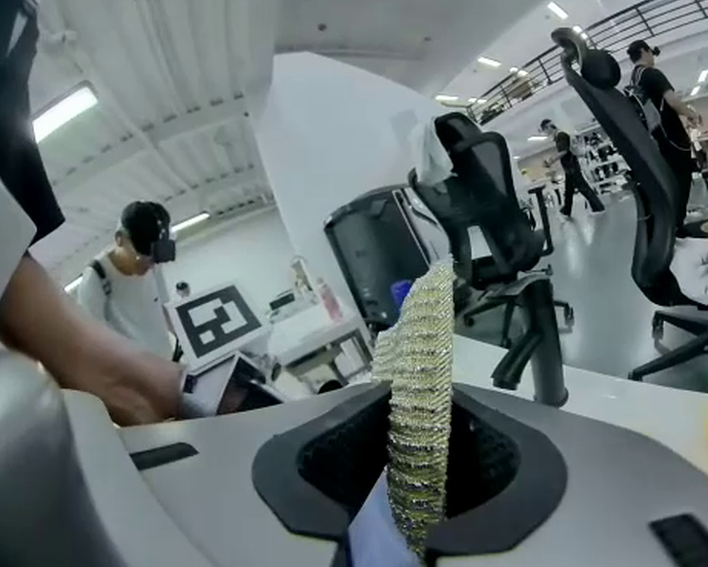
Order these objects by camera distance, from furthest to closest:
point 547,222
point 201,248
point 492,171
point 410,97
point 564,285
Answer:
1. point 201,248
2. point 410,97
3. point 564,285
4. point 547,222
5. point 492,171

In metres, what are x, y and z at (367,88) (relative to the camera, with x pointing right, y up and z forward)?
(0.042, 2.295, 2.254)

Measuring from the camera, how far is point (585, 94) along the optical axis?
0.800ft

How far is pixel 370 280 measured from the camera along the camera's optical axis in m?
1.52

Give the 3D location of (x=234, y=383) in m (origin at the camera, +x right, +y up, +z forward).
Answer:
(-0.082, -0.065, 0.148)

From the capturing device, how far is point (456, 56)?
358.3 cm

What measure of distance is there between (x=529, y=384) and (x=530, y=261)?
848 mm

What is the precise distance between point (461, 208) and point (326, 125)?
1657mm

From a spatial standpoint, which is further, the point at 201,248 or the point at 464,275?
the point at 201,248

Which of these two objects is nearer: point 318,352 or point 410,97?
point 318,352

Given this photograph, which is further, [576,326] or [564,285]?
[564,285]

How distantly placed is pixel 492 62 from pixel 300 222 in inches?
240.75

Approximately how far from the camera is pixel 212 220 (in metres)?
3.94

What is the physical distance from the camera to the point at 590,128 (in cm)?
235.5

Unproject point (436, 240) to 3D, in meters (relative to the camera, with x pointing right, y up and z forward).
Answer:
(0.579, 0.306, 1.544)

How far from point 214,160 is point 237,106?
121.3 centimetres

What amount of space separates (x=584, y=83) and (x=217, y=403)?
75.7 centimetres

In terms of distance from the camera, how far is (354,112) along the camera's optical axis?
2053mm

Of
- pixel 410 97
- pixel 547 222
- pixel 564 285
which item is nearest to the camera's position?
pixel 547 222

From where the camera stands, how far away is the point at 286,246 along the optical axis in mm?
4320

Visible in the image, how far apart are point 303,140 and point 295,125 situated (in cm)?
17.2

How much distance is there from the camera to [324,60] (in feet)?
6.82

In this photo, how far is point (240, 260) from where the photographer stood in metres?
4.08
